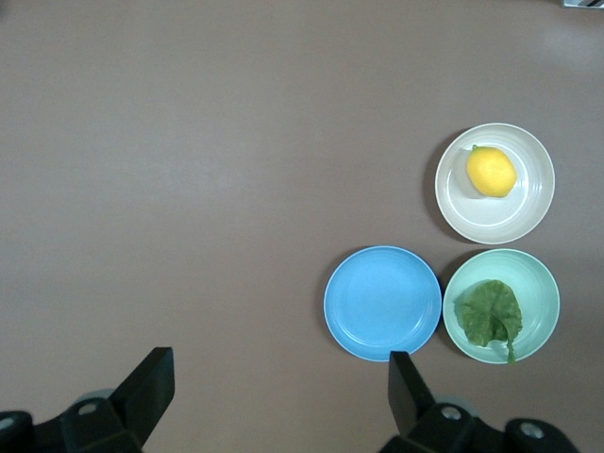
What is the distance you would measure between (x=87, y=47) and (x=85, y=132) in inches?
5.51

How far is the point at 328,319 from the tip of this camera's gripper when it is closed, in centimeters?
47.1

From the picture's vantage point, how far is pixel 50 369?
2.115 feet

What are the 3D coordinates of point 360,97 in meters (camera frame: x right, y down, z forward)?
(0.092, -0.223, 0.612)

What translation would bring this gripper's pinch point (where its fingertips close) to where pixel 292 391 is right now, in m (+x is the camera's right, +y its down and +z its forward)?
(-0.013, 0.223, 0.484)

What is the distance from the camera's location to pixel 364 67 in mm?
608

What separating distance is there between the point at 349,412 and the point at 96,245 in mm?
533

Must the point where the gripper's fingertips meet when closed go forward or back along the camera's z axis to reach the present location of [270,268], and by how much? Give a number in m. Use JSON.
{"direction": "forward", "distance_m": 0.469}

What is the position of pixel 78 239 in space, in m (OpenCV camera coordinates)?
(-0.391, 0.015, 0.628)

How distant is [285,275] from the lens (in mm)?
634

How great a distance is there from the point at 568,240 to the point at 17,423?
75.6cm

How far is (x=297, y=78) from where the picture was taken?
609mm

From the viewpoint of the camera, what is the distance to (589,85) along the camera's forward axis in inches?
24.07

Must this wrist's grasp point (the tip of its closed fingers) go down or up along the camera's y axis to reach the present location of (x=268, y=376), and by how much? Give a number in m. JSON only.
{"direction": "down", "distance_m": 0.196}

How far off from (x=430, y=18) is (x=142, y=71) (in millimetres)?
488

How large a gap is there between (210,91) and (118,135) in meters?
0.17

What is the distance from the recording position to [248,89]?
0.61m

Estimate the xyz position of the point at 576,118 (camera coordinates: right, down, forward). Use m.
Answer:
(0.460, -0.190, 0.615)

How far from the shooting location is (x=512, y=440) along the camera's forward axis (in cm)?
9.4

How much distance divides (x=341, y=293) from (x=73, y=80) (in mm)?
578

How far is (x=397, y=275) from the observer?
0.63 metres

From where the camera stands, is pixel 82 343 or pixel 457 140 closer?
pixel 457 140

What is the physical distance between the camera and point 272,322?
2.098 ft
